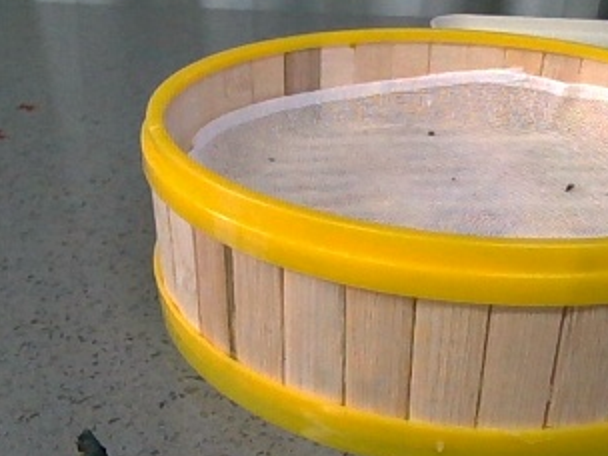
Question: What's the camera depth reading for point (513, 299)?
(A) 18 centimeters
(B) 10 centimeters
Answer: A

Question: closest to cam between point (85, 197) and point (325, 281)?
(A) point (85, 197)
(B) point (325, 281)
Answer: B

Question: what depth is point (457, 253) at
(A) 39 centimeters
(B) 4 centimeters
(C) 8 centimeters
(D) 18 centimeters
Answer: D

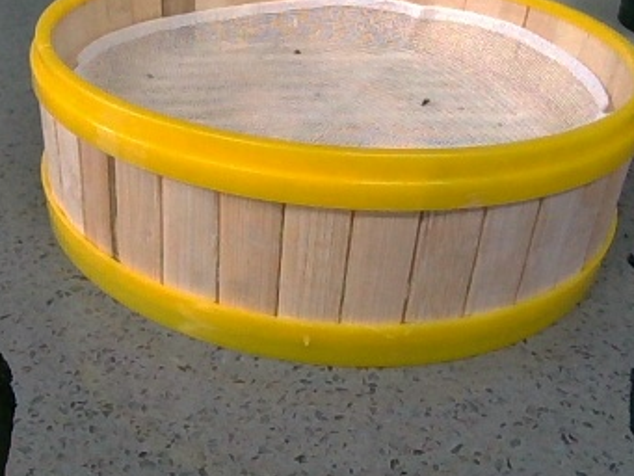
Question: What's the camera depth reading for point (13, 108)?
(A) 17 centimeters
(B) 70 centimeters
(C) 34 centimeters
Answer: C

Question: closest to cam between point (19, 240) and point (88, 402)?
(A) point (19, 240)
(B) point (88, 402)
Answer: B

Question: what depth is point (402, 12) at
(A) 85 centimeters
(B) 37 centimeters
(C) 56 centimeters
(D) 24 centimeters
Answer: B

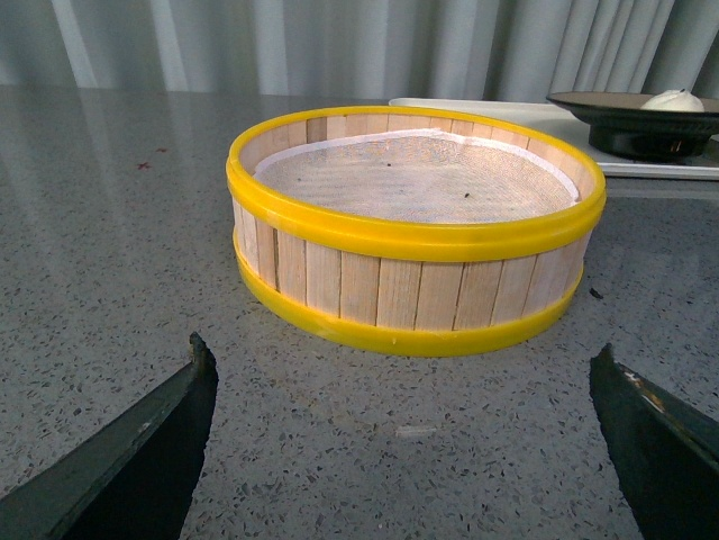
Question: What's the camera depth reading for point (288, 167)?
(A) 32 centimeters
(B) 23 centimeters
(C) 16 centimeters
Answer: A

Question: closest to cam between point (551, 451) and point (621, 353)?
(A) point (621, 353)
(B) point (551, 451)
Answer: B

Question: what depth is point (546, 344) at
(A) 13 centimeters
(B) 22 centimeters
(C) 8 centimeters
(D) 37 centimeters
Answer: B

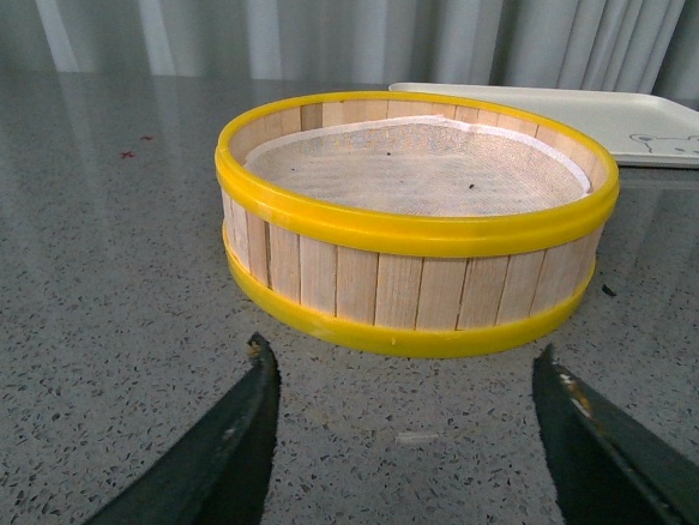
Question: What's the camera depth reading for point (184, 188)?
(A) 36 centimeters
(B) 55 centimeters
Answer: A

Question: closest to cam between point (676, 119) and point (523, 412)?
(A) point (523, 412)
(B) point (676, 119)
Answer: A

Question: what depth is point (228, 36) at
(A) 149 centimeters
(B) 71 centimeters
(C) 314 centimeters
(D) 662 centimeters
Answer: B

